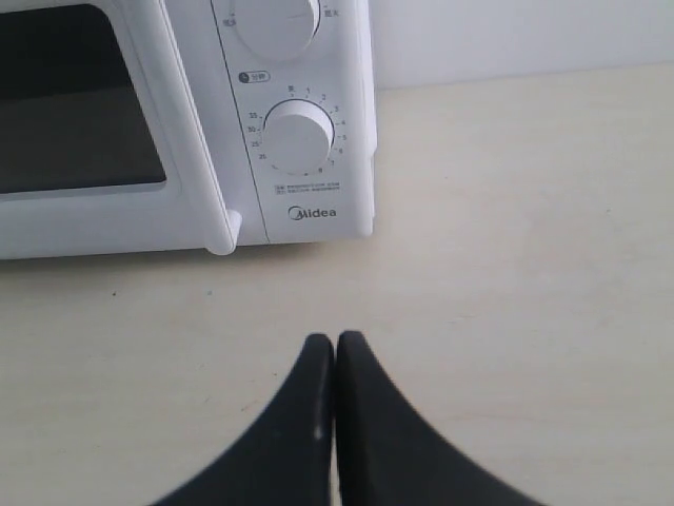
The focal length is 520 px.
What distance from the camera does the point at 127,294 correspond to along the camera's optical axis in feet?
1.378

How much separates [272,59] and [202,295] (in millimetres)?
198

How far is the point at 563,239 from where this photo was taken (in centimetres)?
42.0

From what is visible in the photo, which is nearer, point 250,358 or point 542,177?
point 250,358

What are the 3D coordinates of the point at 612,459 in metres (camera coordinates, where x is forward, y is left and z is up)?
(0.277, -0.147, -0.121)

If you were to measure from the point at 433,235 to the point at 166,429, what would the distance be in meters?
0.252

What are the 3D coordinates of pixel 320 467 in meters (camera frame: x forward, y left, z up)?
(0.071, 0.002, -0.032)

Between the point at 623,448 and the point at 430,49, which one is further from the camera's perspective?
the point at 430,49

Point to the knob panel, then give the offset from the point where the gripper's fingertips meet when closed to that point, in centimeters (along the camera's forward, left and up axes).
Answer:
(297, 138), offset (21.5, 2.4, 9.1)

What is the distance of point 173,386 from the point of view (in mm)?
343

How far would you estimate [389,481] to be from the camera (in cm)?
6.3

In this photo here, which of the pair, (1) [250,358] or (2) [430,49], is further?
(2) [430,49]

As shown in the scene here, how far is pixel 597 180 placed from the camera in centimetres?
48.1

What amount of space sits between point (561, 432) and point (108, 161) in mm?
336

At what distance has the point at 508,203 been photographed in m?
0.466

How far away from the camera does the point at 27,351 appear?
1.249 feet

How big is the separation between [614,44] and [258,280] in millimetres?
530

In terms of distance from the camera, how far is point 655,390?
0.306 m
